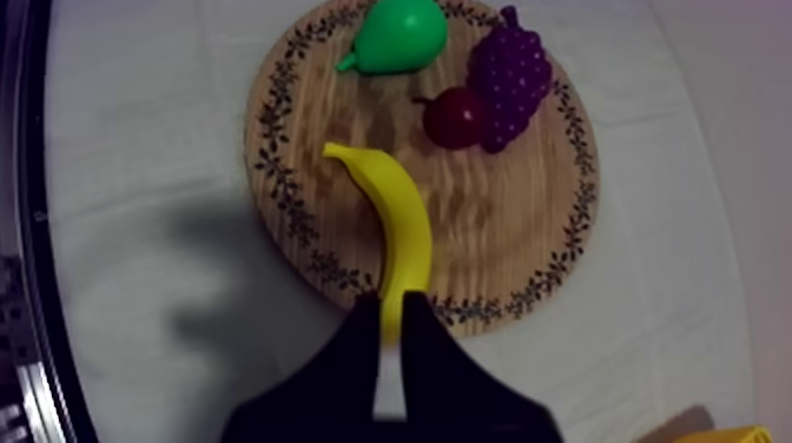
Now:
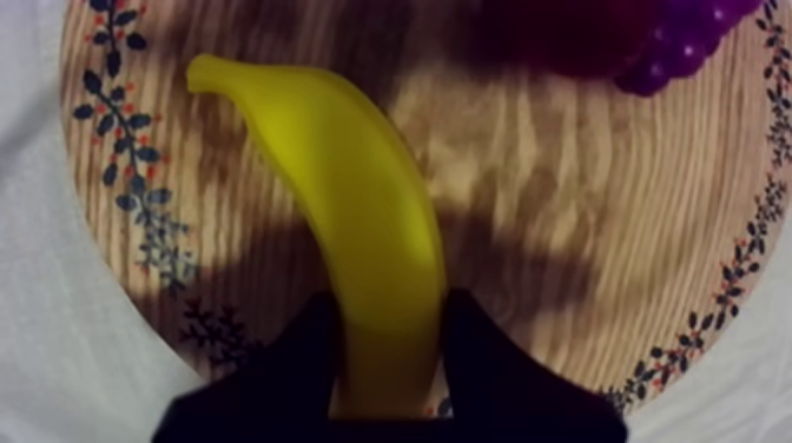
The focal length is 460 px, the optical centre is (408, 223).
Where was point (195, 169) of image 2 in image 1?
[314, 192]
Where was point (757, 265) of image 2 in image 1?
[587, 225]
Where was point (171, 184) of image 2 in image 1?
[304, 198]
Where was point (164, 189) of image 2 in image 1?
[301, 200]
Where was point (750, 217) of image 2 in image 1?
[574, 202]
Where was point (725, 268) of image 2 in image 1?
[565, 228]
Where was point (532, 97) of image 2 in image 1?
[448, 159]
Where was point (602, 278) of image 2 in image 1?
[497, 236]
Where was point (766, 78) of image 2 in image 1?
[567, 134]
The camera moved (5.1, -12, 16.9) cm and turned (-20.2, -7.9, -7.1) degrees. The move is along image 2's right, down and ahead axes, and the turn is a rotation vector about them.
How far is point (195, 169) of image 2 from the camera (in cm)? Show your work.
Match in image 1: (314, 192)
Lens distortion: too large to triangulate
Depth by eye: about 12.7 cm
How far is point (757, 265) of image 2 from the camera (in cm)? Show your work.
Match in image 1: (587, 225)
Lens distortion: too large to triangulate
Depth by eye: about 16.4 cm
